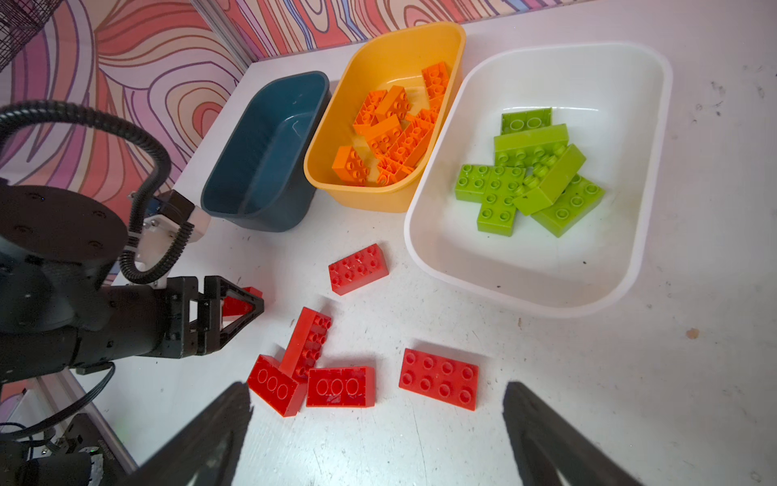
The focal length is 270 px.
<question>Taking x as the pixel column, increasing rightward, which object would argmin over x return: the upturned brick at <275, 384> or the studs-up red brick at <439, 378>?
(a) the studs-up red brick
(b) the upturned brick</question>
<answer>b</answer>
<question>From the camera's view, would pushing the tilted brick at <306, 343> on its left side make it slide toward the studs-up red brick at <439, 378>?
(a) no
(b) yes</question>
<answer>b</answer>
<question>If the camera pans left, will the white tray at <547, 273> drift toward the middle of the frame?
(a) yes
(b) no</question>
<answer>b</answer>
